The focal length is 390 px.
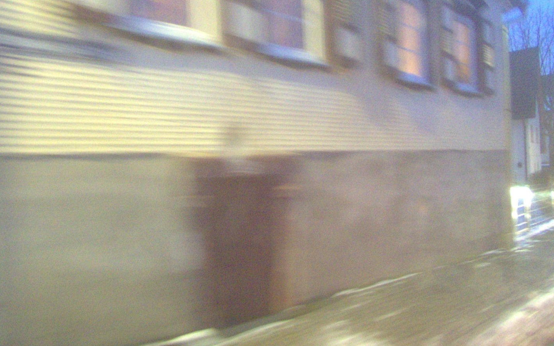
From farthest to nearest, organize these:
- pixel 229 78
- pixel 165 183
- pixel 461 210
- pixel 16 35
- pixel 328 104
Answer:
1. pixel 461 210
2. pixel 328 104
3. pixel 229 78
4. pixel 165 183
5. pixel 16 35

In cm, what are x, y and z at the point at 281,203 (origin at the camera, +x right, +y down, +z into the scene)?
(5, 31, 420)

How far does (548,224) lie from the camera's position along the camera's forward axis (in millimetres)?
10375

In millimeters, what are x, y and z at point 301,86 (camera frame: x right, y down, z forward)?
(270, -931, 4353)

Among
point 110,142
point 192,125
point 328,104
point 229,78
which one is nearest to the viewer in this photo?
point 110,142

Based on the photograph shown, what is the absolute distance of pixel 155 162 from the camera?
10.5 feet

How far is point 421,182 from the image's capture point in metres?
5.78

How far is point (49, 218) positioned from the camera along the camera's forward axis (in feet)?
8.78

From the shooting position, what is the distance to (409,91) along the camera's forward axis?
5671 millimetres

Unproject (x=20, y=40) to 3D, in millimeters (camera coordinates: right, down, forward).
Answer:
(-1771, -884, 2579)

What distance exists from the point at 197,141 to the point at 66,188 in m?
1.15

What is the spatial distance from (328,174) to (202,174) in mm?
1656

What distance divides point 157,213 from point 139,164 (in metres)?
0.42

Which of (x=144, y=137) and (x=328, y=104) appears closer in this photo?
(x=144, y=137)

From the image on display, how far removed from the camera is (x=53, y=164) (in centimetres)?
273

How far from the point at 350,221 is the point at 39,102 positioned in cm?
350

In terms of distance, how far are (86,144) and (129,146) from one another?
12.8 inches

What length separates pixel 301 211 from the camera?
4.26 metres

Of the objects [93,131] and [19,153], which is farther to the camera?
[93,131]

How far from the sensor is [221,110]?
3674 mm

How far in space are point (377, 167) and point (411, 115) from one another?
1.11 metres

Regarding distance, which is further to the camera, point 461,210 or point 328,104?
point 461,210

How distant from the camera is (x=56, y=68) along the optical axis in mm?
2765
